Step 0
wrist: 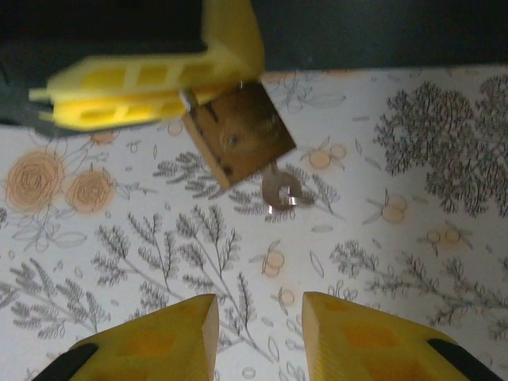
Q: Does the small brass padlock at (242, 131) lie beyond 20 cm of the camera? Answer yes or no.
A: No.
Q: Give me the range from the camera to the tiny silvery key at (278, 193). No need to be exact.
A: 17 cm.
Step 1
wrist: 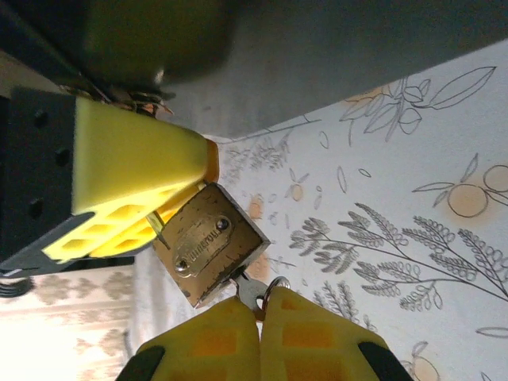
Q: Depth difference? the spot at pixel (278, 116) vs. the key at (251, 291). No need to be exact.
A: 9 cm.
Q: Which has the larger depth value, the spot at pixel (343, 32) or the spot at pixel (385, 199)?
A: The spot at pixel (385, 199).
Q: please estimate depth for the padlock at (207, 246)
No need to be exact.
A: 9 cm.
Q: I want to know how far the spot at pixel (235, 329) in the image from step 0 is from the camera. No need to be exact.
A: 16 cm.
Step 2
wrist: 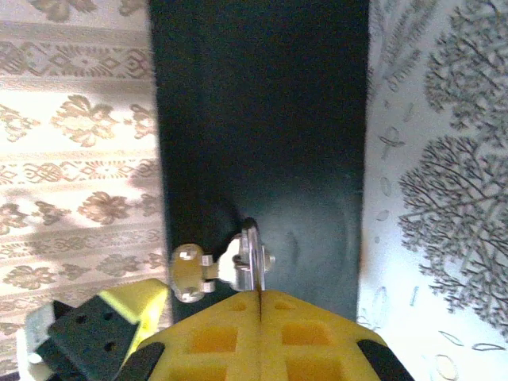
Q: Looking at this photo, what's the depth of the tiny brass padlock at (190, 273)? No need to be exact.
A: 11 cm.
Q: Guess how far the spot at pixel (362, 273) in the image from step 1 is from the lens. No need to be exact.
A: 13 cm.
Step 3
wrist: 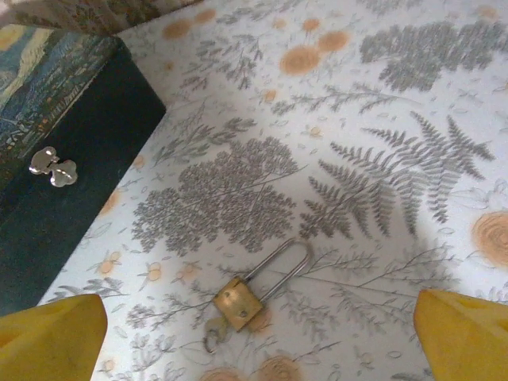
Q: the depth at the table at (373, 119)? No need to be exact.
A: 27 cm.
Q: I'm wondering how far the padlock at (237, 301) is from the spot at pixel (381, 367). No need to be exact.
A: 10 cm.
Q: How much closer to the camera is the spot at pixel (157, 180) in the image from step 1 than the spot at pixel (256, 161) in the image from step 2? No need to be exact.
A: 3 cm.
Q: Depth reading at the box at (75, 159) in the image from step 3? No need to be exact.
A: 25 cm.
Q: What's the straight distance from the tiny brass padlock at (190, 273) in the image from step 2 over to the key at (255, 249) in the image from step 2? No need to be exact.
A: 3 cm.
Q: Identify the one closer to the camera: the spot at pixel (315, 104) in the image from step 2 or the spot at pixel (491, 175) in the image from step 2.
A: The spot at pixel (491, 175) in the image from step 2.
